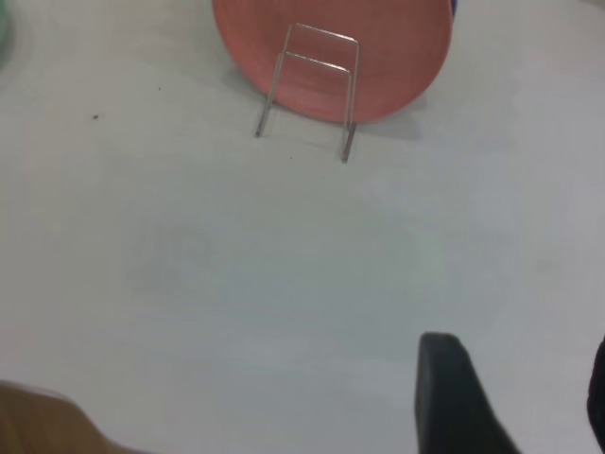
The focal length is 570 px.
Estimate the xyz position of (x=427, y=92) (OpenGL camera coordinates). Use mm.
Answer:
(135, 145, -599)

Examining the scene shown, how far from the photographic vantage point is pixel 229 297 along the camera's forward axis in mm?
459

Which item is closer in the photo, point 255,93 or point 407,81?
point 407,81

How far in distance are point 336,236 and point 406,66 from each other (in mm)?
166

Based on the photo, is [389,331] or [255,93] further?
[255,93]

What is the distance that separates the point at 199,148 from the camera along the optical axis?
20.98 inches

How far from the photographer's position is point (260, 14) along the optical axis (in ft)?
1.749

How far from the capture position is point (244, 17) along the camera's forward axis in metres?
0.531

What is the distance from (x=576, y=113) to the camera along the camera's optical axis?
60.3 cm

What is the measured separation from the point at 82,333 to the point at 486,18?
1.802 feet

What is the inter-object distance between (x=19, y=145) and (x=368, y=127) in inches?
12.64

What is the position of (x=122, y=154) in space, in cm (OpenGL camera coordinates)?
(-15.8, 6.9, -52.0)

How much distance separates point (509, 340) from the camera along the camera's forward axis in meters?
0.463

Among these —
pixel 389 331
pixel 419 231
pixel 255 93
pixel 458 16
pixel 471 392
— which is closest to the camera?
pixel 471 392

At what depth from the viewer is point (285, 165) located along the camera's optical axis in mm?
531

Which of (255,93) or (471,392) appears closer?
(471,392)

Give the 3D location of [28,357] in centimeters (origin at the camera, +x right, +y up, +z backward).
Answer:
(-19.4, -9.1, -41.9)

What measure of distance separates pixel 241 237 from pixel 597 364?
30.4 centimetres

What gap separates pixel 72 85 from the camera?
55.6cm

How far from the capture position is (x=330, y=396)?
0.426m

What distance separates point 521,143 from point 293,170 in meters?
0.232

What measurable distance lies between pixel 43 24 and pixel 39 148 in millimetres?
163

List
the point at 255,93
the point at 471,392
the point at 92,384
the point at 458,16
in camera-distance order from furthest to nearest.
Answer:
the point at 458,16
the point at 255,93
the point at 92,384
the point at 471,392
